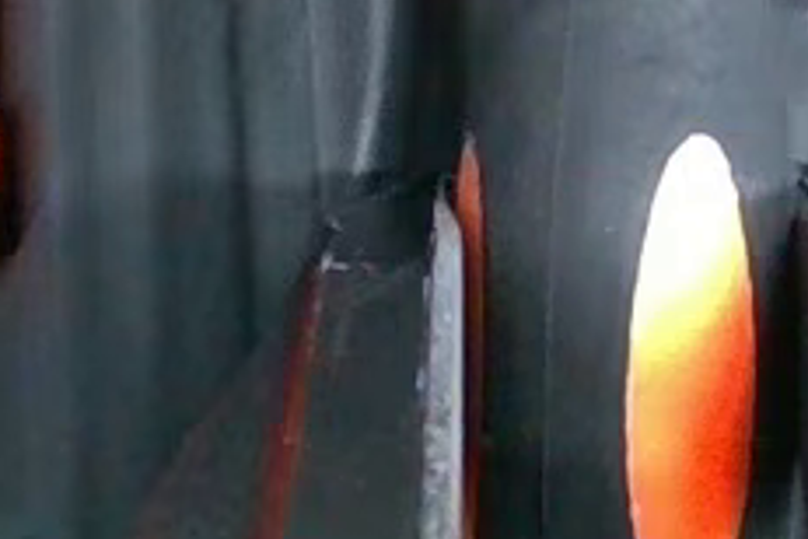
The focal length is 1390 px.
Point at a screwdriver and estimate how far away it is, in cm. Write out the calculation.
Location: (627, 180)
Opposite edges: (473, 61), (771, 61)
Apparent size = 771 − 473 = 298 px
Physical size ≈ 1.8 cm
Depth = focal length × physical size / apparent size = 1390 × 1.8 / 298 = 8.4 cm
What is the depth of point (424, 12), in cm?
10.2
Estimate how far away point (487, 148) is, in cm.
8.3
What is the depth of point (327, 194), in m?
0.098
